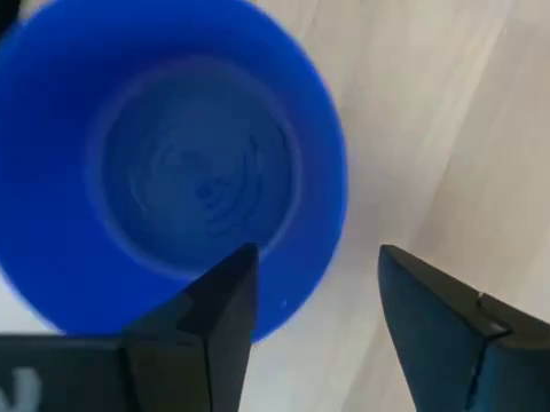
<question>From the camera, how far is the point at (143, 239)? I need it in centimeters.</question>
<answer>17.7 cm.</answer>
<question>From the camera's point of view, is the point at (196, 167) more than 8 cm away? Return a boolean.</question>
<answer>True</answer>
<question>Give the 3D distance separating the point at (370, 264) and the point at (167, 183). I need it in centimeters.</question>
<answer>10.9 cm.</answer>
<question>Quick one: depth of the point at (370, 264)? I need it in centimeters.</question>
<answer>19.0 cm.</answer>
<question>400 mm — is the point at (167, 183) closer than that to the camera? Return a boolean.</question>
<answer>True</answer>
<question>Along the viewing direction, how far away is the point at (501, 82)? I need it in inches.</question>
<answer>7.2 in.</answer>
